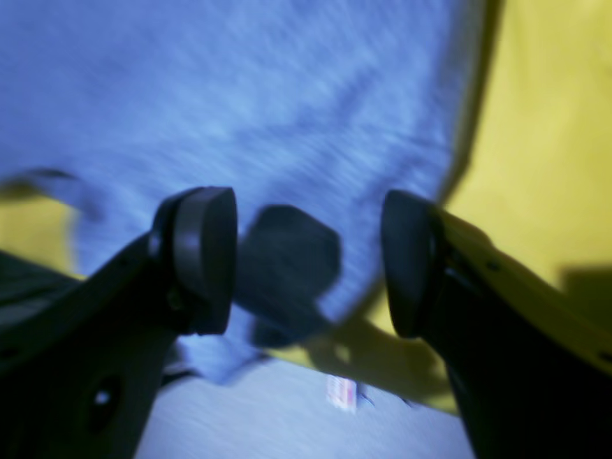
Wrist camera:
Prompt: Estimate the camera's range to the t-shirt seen at 214,95. (Unit: cm) Number only.
Response: 16.0

Prompt: Estimate the camera's range to the surface at 326,287. (Unit: cm) Number only.
Response: 14.1

Prompt: Estimate the camera's range to the surface at 498,189. (Unit: cm) Number only.
Response: 11.7

Prompt: Estimate the camera's range to the surface at 544,302. (Unit: cm) Number only.
Response: 6.5

Prompt: Estimate the camera's range to the surface at 234,146. (Unit: cm) Number only.
Response: 15.7

Prompt: Estimate the camera's range to the surface at 266,284. (Unit: cm) Number only.
Response: 15.0

